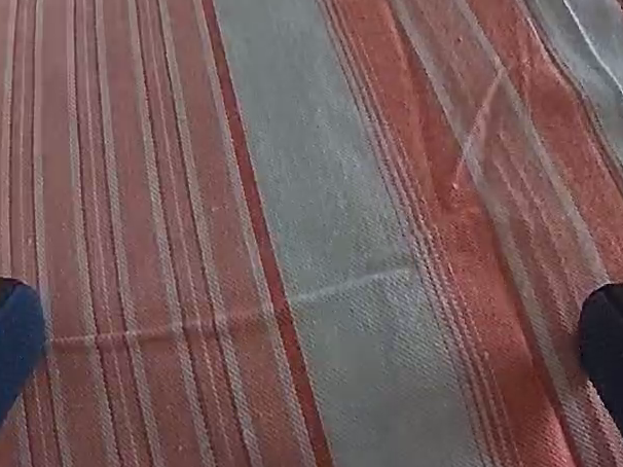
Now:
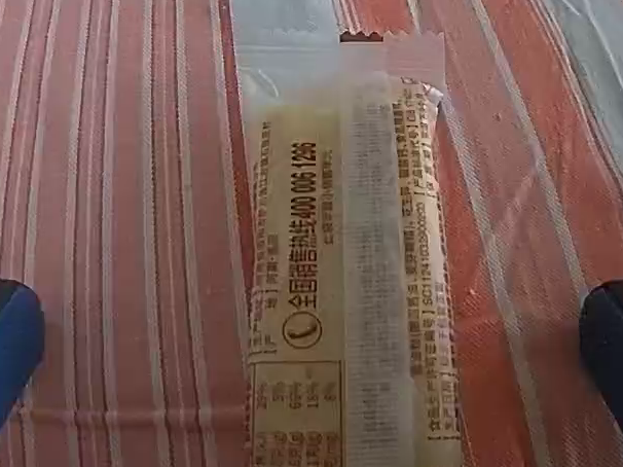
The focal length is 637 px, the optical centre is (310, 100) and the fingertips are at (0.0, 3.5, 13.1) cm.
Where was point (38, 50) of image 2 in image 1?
[29, 22]
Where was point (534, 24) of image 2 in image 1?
out of view
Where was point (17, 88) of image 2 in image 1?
[12, 57]
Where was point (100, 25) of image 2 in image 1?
out of view
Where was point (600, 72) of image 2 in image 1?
out of view
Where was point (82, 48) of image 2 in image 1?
[71, 17]
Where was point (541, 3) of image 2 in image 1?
out of view
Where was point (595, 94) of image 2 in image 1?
[543, 14]
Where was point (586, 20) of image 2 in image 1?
out of view
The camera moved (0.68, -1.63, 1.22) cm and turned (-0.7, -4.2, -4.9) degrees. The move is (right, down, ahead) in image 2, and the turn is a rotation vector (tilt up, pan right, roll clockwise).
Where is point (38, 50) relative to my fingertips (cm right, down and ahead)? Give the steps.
Match in image 1: (29, 22)
Lens distortion: too large to triangulate
Depth by eye ≈ 14.5 cm
Right of the camera ≈ -6.6 cm
Down from the camera ≈ -1.2 cm
Offset = (right, down, depth) - fingertips = (-6.6, -1.2, 14.5) - (0.0, 3.5, 13.1) = (-6.6, -4.7, 1.4) cm
Between the fingers? no
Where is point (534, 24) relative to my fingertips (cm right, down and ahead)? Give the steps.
Match in image 1: out of view, so can't triangulate
Depth by eye ≈ 14.9 cm
Right of the camera ≈ 5.5 cm
Down from the camera ≈ -1.9 cm
Offset = (right, down, depth) - fingertips = (5.5, -1.9, 14.9) - (0.0, 3.5, 13.1) = (5.5, -5.4, 1.8) cm
Between the fingers? no
